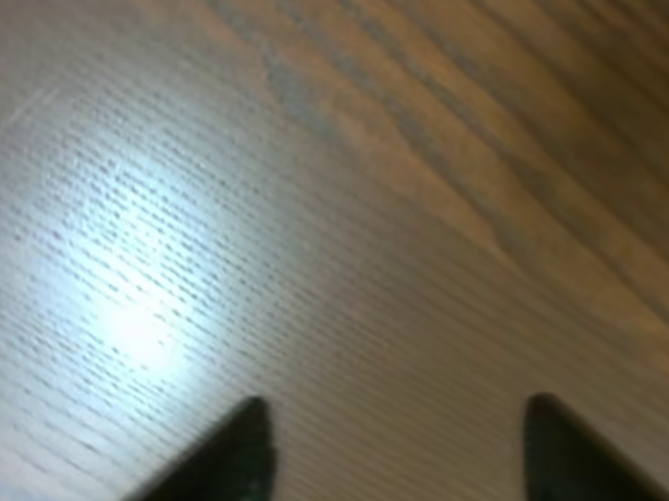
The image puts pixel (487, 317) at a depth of 194mm.
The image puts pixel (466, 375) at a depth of 202mm.
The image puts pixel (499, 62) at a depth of 167mm.
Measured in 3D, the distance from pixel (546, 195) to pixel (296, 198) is 84mm.
